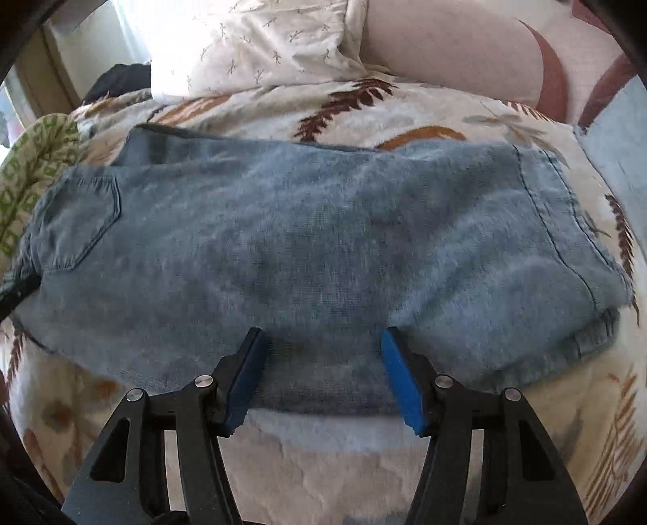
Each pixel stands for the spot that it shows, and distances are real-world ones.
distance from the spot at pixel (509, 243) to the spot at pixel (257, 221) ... 15.1 centimetres
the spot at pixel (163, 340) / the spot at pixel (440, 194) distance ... 17.7 centimetres
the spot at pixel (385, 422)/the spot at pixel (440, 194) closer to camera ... the spot at pixel (385, 422)
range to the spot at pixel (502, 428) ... 4.9 centimetres
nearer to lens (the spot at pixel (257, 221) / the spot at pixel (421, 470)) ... the spot at pixel (421, 470)
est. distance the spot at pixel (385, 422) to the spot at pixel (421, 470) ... 3.1 centimetres
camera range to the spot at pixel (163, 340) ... 10.7 centimetres
